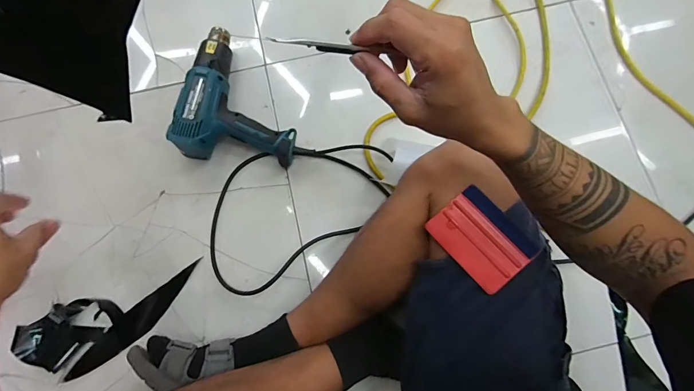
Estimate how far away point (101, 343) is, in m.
0.52
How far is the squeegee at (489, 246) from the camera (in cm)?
38.3
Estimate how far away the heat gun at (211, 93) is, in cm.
60.5
